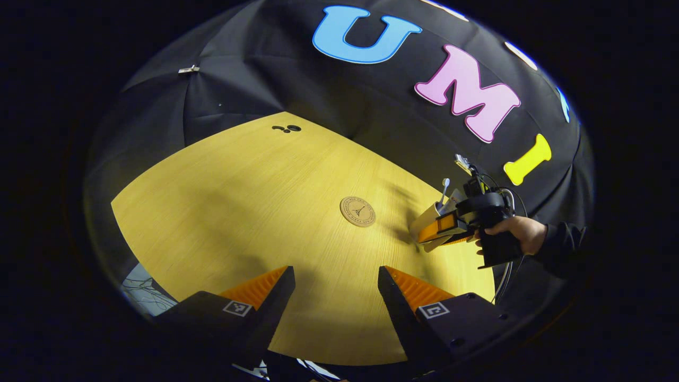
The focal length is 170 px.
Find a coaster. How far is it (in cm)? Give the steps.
Position in the image: (358, 211)
Opposite edges: (342, 199), (373, 223)
Span in pixels = sqrt((373 - 342)^2 + (223 - 199)^2) = 39 px
Real span: about 9.6 cm
Distance = focal length * real span / span in pixels = 170 * 9.6 / 39 = 41.8 cm
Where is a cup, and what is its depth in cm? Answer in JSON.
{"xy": [428, 213], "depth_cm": 37.6}
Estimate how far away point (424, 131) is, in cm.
52.2
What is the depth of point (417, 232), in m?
0.396
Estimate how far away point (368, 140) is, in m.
0.637
